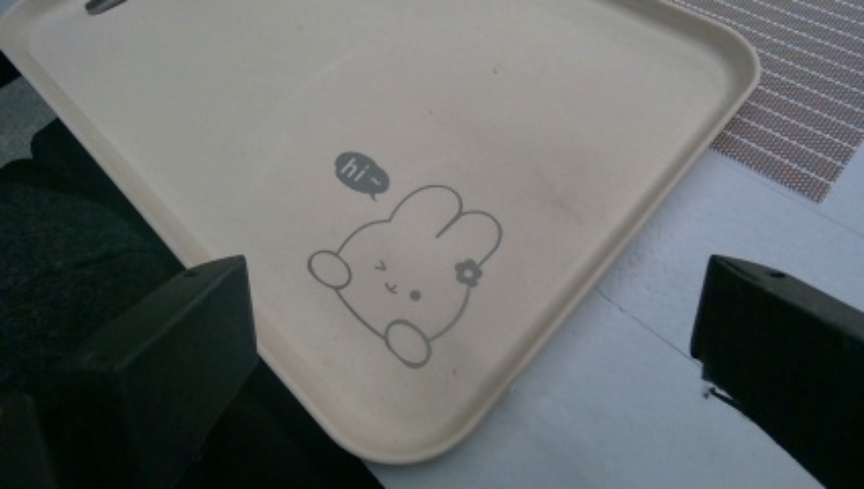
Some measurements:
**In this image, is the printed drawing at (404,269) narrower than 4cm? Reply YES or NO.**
NO.

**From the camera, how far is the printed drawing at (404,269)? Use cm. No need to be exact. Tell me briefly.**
The printed drawing at (404,269) sits 19cm from the camera.

